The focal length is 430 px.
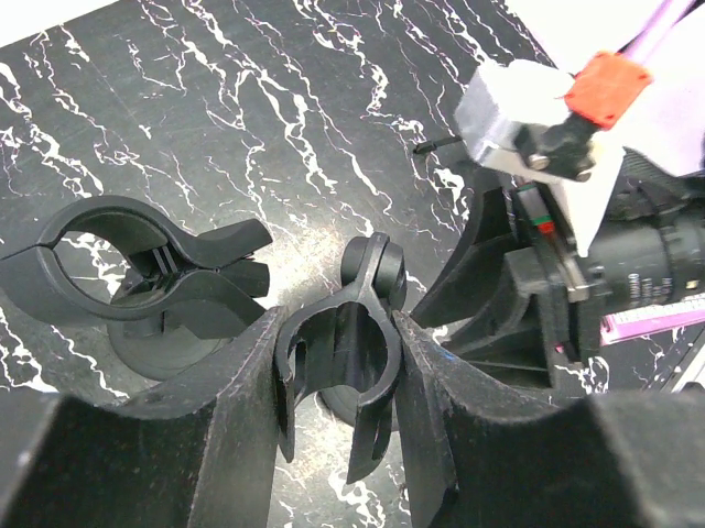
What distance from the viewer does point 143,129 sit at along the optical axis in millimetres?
415

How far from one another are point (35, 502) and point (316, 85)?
500mm

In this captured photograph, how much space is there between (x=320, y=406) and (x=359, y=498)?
0.094 m

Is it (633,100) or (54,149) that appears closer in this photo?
(633,100)

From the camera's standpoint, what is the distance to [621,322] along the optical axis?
1.435 ft

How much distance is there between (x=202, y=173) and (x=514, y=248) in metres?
0.310

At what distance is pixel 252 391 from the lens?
85 millimetres

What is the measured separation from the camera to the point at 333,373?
0.147 meters

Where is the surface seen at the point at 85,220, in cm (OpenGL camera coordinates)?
(-8.5, 1.6, -14.1)

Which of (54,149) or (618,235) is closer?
(618,235)

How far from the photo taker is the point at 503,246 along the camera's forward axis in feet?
0.769

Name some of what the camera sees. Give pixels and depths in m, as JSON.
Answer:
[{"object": "empty black clip", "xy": [337, 352], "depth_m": 0.140}]

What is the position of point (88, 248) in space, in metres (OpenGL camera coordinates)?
(-0.227, 0.017, -0.381)

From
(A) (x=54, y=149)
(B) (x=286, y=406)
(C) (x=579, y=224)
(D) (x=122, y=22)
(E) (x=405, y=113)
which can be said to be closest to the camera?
(B) (x=286, y=406)

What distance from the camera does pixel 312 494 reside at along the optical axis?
1.295ft

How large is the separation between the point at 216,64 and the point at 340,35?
15.2 centimetres

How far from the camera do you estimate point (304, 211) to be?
44.6 centimetres

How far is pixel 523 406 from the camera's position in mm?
69
